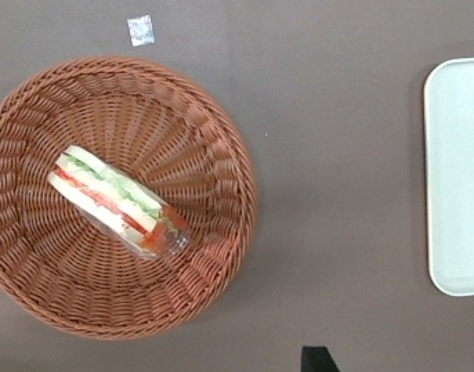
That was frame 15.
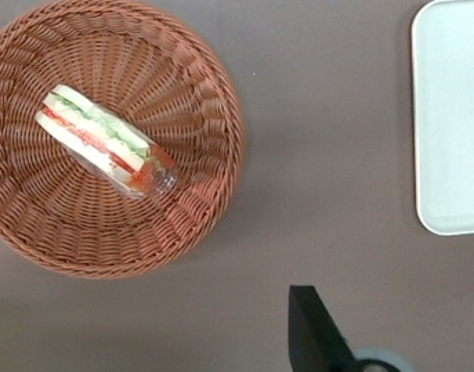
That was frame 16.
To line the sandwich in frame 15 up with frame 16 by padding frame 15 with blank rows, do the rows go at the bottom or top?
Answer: Bottom.
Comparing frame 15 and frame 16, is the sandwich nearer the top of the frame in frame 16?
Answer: Yes.
